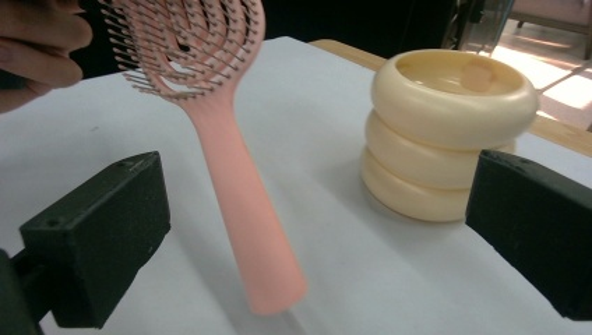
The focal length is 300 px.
The real-world length of the handle at 274,281 comes to approximately 10 cm.
The distance between the lens and the cream holder at 455,101 is 17 cm.
Along the camera's viewing axis, the handle at 274,281 is 14 cm out.
